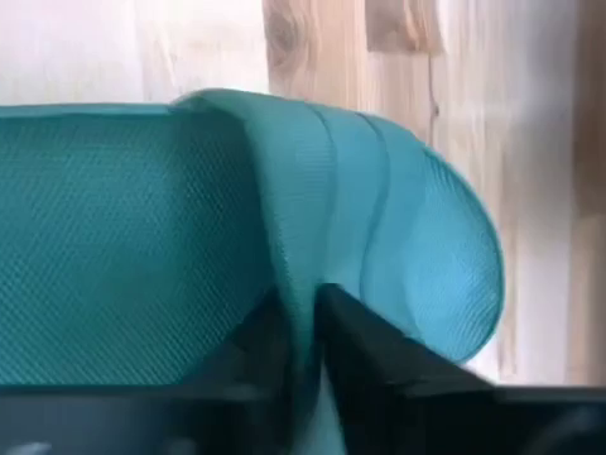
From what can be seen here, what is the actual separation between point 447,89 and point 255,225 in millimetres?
118

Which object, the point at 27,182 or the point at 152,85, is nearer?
the point at 27,182

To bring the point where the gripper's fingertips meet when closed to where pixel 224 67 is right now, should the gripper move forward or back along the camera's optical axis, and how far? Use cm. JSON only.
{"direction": "forward", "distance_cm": 2.6}

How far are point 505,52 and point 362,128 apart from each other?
10.4cm

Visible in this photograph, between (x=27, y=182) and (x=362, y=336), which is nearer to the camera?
(x=362, y=336)

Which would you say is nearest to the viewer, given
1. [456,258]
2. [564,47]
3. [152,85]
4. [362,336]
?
[362,336]

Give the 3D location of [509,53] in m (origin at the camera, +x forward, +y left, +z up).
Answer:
(0.200, -0.096, 0.081)

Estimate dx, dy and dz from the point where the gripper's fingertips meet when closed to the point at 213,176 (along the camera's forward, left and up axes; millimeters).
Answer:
(6, 26, 34)

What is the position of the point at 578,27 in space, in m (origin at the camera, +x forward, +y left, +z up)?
(0.222, -0.140, 0.102)

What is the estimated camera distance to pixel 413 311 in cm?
16.5

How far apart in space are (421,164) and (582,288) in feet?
0.52

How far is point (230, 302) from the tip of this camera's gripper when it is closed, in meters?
0.02

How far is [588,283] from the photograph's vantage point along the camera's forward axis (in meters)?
0.25

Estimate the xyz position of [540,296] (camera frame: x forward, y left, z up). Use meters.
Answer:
(0.234, -0.128, -0.037)

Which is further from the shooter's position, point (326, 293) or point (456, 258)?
point (456, 258)

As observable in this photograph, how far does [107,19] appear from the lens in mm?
117

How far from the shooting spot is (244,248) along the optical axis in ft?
0.39

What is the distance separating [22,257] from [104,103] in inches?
1.95

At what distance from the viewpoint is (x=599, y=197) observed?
24.9 cm

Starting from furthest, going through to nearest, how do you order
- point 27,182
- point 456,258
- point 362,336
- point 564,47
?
point 564,47 > point 456,258 > point 27,182 > point 362,336

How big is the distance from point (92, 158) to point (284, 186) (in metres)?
0.05

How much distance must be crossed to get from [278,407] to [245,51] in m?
0.12

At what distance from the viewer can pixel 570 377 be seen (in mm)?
257

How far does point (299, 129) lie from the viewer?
0.12 m

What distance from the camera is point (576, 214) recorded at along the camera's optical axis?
24.0 cm

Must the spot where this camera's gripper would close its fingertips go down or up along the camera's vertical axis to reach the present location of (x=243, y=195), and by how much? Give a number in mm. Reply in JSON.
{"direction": "up", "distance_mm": 28}

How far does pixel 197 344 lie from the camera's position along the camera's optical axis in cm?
11.7
